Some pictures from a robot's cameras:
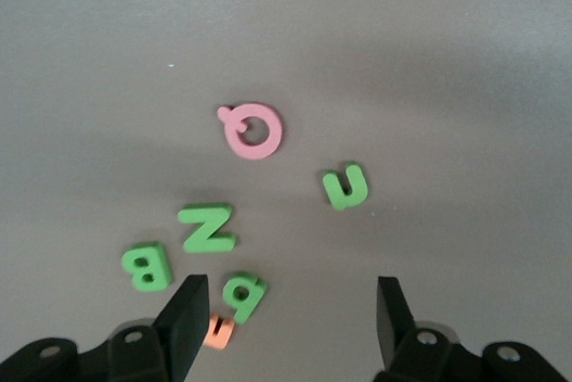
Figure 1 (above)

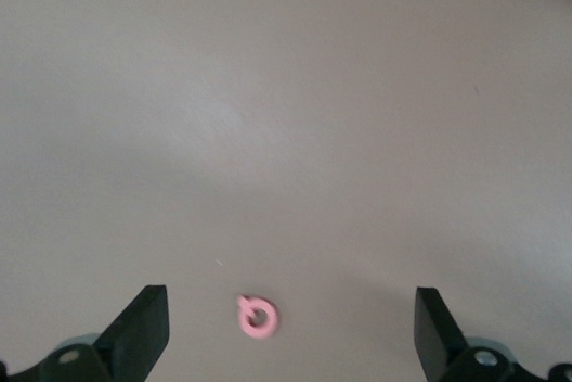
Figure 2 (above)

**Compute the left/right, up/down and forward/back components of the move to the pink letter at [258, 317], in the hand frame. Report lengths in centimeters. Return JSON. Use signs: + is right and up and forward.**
{"right_cm": -4.3, "up_cm": -10.3, "forward_cm": 19.9}

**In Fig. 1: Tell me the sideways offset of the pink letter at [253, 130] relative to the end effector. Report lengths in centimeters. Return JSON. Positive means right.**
{"right_cm": -2.8}

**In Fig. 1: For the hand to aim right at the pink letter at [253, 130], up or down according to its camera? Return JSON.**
{"estimate": "up"}

